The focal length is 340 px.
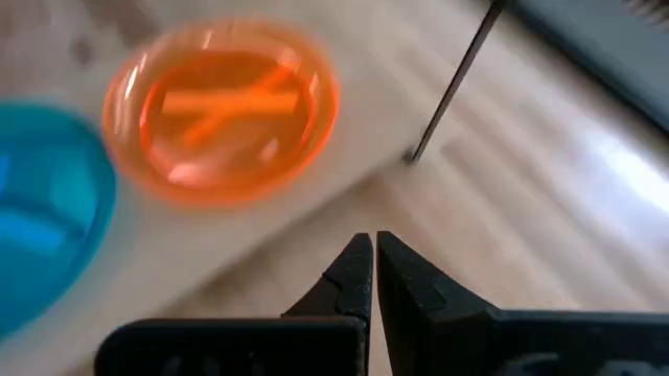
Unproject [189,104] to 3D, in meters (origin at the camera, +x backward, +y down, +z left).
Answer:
(-0.248, -0.062, 0.111)

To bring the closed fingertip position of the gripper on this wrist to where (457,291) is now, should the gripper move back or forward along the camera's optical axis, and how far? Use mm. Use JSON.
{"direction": "back", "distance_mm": 41}

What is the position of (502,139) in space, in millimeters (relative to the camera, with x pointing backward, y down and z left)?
(-309, -46, -146)

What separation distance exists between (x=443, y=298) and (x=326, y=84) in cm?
21.9

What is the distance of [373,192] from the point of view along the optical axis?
278mm

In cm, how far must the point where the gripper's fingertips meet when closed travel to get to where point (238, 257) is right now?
12.2

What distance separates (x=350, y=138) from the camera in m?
0.24

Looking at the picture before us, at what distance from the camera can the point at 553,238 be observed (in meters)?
0.27

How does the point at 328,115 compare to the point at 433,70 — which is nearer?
the point at 328,115

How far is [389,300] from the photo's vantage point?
82 millimetres

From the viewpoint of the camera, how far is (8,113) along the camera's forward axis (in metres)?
0.22

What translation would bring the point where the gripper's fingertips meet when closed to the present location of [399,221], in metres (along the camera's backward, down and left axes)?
(-0.160, 0.007, -0.035)

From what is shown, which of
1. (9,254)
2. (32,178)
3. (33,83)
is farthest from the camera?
(33,83)

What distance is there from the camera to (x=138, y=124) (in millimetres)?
233

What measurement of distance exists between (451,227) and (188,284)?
0.19m

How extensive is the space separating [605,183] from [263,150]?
0.958 ft

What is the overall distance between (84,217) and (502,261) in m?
0.29

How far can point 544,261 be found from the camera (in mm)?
263

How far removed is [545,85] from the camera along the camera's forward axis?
34.0 cm

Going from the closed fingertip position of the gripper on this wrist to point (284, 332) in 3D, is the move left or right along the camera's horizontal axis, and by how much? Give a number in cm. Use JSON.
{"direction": "left", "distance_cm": 1.6}

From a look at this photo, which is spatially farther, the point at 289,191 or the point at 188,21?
the point at 188,21

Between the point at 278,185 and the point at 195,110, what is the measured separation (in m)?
0.09

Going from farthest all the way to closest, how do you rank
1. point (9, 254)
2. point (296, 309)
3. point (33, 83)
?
point (33, 83) > point (9, 254) > point (296, 309)

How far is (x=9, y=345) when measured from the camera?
175 millimetres

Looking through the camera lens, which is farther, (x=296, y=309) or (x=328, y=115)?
(x=328, y=115)

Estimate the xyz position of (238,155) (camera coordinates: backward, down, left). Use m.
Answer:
(-0.232, -0.024, 0.070)

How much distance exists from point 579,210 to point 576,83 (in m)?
0.15
